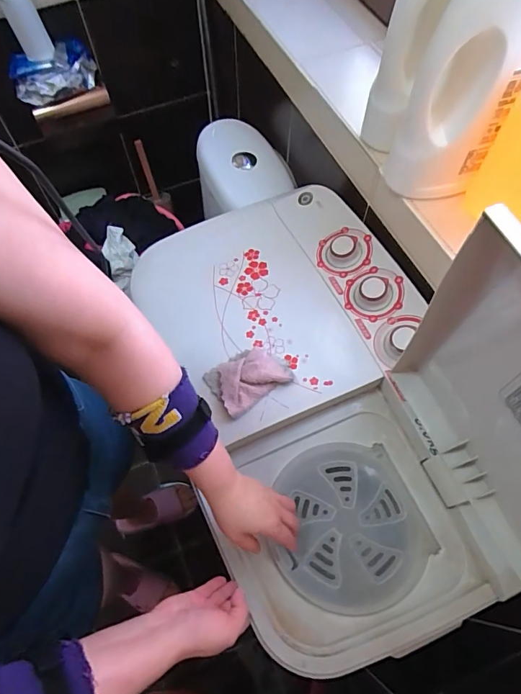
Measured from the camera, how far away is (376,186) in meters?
0.692

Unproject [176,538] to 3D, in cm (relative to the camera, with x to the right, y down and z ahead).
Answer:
(-26.7, 60.8, 129.4)

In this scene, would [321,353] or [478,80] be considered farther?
[321,353]

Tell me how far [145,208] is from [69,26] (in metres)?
0.562

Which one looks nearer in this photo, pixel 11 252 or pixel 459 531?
pixel 11 252

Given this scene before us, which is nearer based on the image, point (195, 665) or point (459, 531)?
point (459, 531)

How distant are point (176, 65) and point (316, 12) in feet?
2.089

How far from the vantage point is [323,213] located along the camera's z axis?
2.552 feet

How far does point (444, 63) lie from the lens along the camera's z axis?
51.2 centimetres

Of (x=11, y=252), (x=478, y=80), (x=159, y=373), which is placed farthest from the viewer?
(x=478, y=80)

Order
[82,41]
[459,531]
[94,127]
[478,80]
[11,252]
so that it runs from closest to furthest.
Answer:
[11,252] → [478,80] → [459,531] → [82,41] → [94,127]

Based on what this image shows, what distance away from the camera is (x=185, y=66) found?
4.445 feet

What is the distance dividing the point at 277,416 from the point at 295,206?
409 millimetres

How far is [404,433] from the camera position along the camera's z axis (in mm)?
634

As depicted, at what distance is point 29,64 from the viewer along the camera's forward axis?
111.5cm

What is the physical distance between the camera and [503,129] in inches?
21.79

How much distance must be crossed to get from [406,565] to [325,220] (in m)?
0.560

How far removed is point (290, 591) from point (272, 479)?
0.149 m

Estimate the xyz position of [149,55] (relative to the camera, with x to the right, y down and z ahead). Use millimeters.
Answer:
(-345, -899, 1348)

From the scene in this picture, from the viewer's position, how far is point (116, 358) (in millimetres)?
384

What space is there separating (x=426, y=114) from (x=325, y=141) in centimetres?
29.7

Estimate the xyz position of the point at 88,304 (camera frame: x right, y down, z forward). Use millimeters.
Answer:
(-138, -33, 337)

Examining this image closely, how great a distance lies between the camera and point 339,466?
0.619 m
